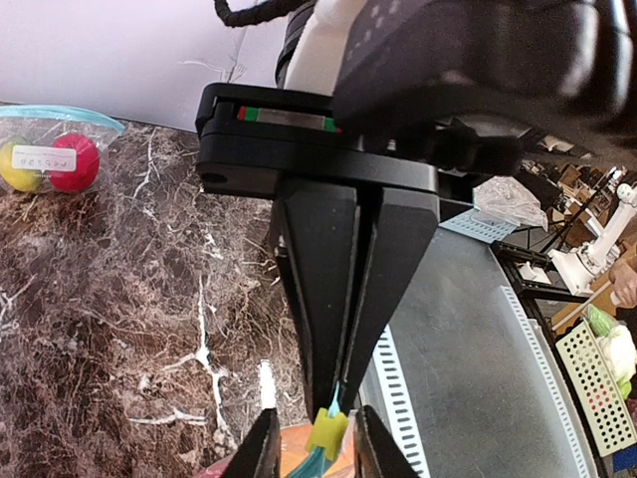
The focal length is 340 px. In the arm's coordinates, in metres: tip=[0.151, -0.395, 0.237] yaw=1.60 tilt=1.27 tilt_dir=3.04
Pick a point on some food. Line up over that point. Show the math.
Food: at (23, 179)
Spot straight below the gripper: (318, 421)
Gap right in the image ≈ -0.307 m
Gap up in the image ≈ 0.247 m
Image right, in the arm's axes = (cos(yaw), sin(yaw)) = (cos(1.60), sin(1.60)) = (-0.029, 1.000)
Image up, in the arm's axes = (-sin(yaw), cos(yaw)) = (-1.000, -0.029)
Move = gap right · image right + gap up · image up = -0.307 · (-0.029, 1.000) + 0.247 · (-1.000, -0.029) = (-0.238, -0.314) m
New position = tip + move = (0.151, -0.395) + (-0.238, -0.314) = (-0.087, -0.709) m
Length of the move = √((-0.238)² + (-0.314)²) = 0.394 m
Already lined up (within 0.02 m)? 0.394 ≥ 0.02, so no
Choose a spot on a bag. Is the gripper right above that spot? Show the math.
Bag: at (54, 146)
Spot straight below the gripper: (318, 421)
Gap right in the image ≈ -0.271 m
Gap up in the image ≈ 0.275 m
Image right, in the arm's axes = (cos(yaw), sin(yaw)) = (cos(1.60), sin(1.60)) = (-0.029, 1.000)
Image up, in the arm's axes = (-sin(yaw), cos(yaw)) = (-1.000, -0.029)
Move = gap right · image right + gap up · image up = -0.271 · (-0.029, 1.000) + 0.275 · (-1.000, -0.029) = (-0.267, -0.279) m
New position = tip + move = (0.151, -0.395) + (-0.267, -0.279) = (-0.116, -0.674) m
Length of the move = √((-0.267)² + (-0.279)²) = 0.386 m
Lined up (within 0.02 m)? 0.386 ≥ 0.02, so no
